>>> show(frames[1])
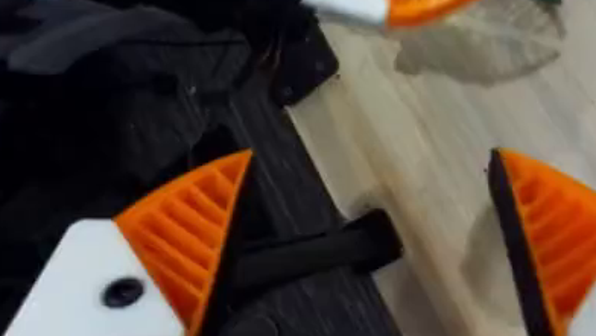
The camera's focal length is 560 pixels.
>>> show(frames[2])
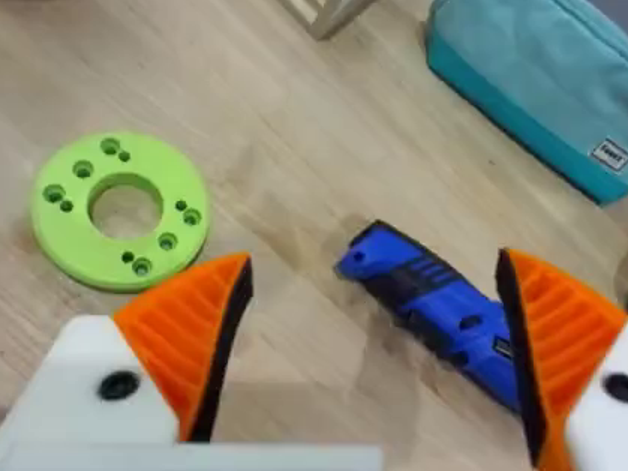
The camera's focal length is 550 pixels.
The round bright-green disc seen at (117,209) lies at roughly 0.32m from the camera.
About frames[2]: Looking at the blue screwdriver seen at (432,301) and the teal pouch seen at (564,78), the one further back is the teal pouch.
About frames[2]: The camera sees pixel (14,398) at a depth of 0.28m.
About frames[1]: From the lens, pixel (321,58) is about 0.51m away.
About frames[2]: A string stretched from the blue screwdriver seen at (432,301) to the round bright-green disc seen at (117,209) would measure 0.19m.
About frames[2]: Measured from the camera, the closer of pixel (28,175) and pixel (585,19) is pixel (28,175).
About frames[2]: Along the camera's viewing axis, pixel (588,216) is 0.45m out.
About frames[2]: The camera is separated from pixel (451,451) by 0.36m.
